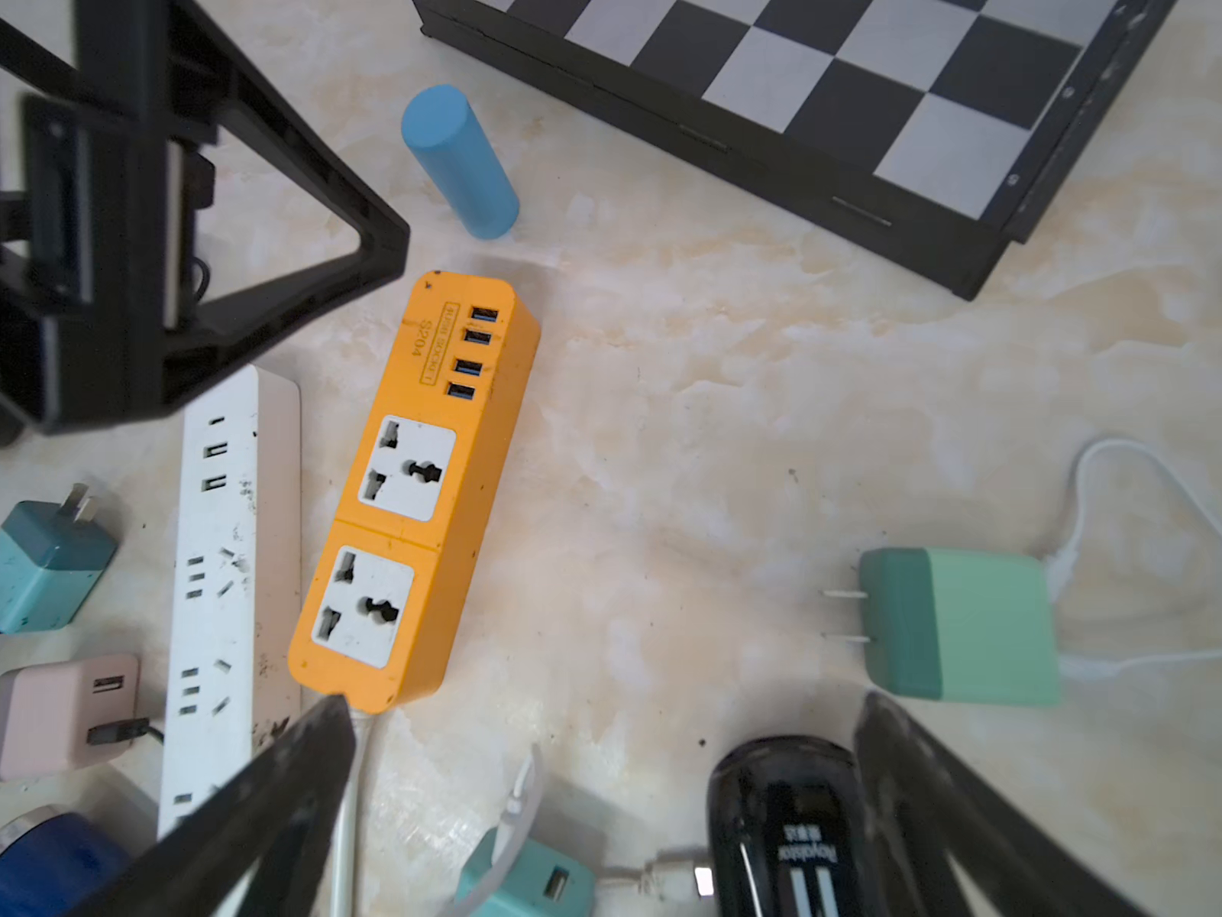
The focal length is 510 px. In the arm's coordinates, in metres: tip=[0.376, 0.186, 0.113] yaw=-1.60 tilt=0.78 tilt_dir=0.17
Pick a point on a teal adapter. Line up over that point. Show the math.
Teal adapter: pixel (528, 877)
Where the gripper would land: (659, 672)
Gap right in the image ≈ -0.040 m
Gap up in the image ≈ -0.055 m
Image right, in the arm's axes = (cos(yaw), sin(yaw)) = (cos(-1.60), sin(-1.60)) = (-0.029, -1.000)
Image up, in the arm's axes = (-sin(yaw), cos(yaw)) = (1.000, -0.029)
Move = gap right × image right + gap up × image up = -0.040 × (-0.029, -1.000) + (-0.055) × (1.000, -0.029) = (-0.054, 0.042) m
New position = tip + move = (0.376, 0.186) + (-0.054, 0.042) = (0.322, 0.228) m
Length of the move = √((-0.054)² + 0.042²) = 0.068 m
Already lined up (within 0.02 m)? 0.068 ≥ 0.02, so no
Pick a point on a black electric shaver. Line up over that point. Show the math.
Black electric shaver: pixel (785, 824)
Where the gripper would land: (659, 672)
Gap right in the image ≈ 0.038 m
Gap up in the image ≈ -0.034 m
Image right, in the arm's axes = (cos(yaw), sin(yaw)) = (cos(-1.60), sin(-1.60)) = (-0.029, -1.000)
Image up, in the arm's axes = (-sin(yaw), cos(yaw)) = (1.000, -0.029)
Move = gap right × image right + gap up × image up = 0.038 × (-0.029, -1.000) + (-0.034) × (1.000, -0.029) = (-0.035, -0.037) m
New position = tip + move = (0.376, 0.186) + (-0.035, -0.037) = (0.341, 0.149) m
Length of the move = √((-0.035)² + (-0.037)²) = 0.051 m
Already lined up (within 0.02 m)? 0.051 ≥ 0.02, so no
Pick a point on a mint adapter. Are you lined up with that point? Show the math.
Mint adapter: pixel (958, 626)
Where the gripper would land: (659, 672)
Gap right in the image ≈ 0.093 m
Gap up in the image ≈ 0.017 m
Image right, in the arm's axes = (cos(yaw), sin(yaw)) = (cos(-1.60), sin(-1.60)) = (-0.029, -1.000)
Image up, in the arm's axes = (-sin(yaw), cos(yaw)) = (1.000, -0.029)
Move = gap right × image right + gap up × image up = 0.093 × (-0.029, -1.000) + 0.017 × (1.000, -0.029) = (0.014, -0.093) m
New position = tip + move = (0.376, 0.186) + (0.014, -0.093) = (0.390, 0.093) m
Length of the move = √(0.014² + (-0.093)²) = 0.094 m
Lined up (within 0.02 m)? 0.094 ≥ 0.02, so no
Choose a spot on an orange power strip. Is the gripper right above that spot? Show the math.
Orange power strip: pixel (418, 492)
Where the gripper would land: (659, 672)
Gap right in the image ≈ -0.086 m
Gap up in the image ≈ 0.060 m
Image right, in the arm's axes = (cos(yaw), sin(yaw)) = (cos(-1.60), sin(-1.60)) = (-0.029, -1.000)
Image up, in the arm's axes = (-sin(yaw), cos(yaw)) = (1.000, -0.029)
Move = gap right × image right + gap up × image up = -0.086 × (-0.029, -1.000) + 0.060 × (1.000, -0.029) = (0.062, 0.084) m
New position = tip + move = (0.376, 0.186) + (0.062, 0.084) = (0.438, 0.270) m
Length of the move = √(0.062² + 0.084²) = 0.104 m
Lined up (within 0.02 m)? 0.104 ≥ 0.02, so no
